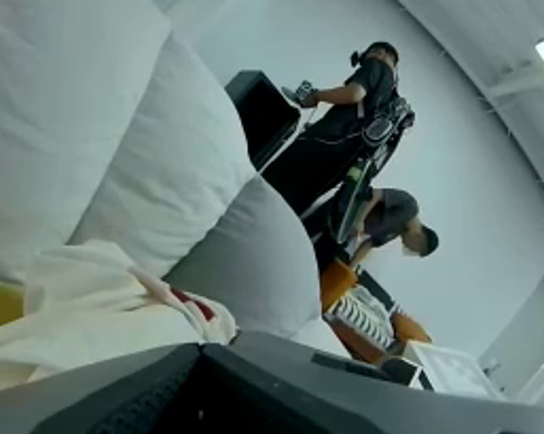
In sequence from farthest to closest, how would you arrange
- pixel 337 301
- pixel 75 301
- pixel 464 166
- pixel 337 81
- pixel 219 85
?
1. pixel 464 166
2. pixel 337 81
3. pixel 337 301
4. pixel 219 85
5. pixel 75 301

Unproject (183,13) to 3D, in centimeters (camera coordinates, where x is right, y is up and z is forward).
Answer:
(-50.2, 125.7, 169.7)

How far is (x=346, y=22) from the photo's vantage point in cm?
296.0

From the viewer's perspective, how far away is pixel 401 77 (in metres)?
3.138

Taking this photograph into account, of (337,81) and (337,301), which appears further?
(337,81)

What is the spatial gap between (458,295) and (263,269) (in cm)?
395.4

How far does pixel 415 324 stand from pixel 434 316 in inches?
17.91

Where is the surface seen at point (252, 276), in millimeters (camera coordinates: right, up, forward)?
(-26, -87, 472)

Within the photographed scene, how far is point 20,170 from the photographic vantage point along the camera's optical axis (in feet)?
0.772

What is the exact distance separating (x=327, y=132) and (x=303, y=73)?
1.405 m

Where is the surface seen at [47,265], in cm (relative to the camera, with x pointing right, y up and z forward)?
(-16.2, -3.9, 19.8)

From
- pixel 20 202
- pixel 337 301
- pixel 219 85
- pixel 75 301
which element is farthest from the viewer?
pixel 337 301

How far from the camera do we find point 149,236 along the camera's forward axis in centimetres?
37.7

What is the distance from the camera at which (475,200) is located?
3497mm

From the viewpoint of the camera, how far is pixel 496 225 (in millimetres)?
3603

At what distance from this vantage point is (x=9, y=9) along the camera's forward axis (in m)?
0.196

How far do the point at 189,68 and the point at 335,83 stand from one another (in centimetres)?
290.2

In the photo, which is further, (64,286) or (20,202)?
(20,202)

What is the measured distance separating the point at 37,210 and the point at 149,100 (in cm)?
20.6

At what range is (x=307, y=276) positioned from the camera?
567 mm

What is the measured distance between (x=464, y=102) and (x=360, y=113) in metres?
2.263

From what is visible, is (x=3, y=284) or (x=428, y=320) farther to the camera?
(x=428, y=320)

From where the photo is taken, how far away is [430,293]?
11.753ft
